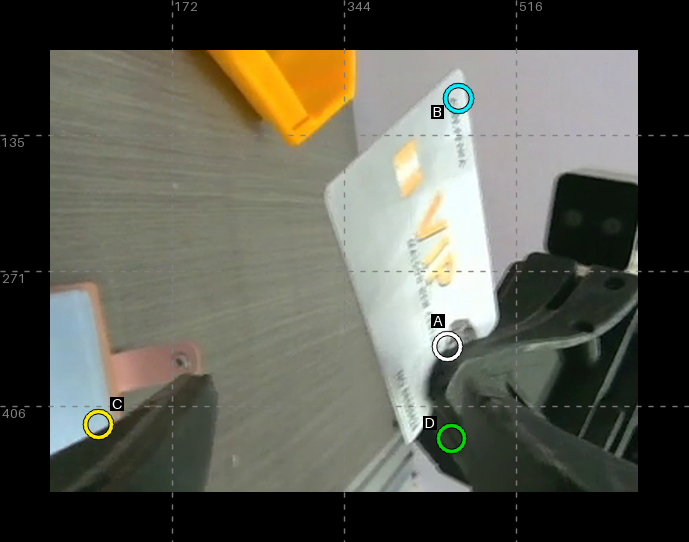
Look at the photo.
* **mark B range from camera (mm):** 151
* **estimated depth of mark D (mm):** 181
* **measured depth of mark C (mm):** 298
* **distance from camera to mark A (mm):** 173
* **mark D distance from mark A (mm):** 30
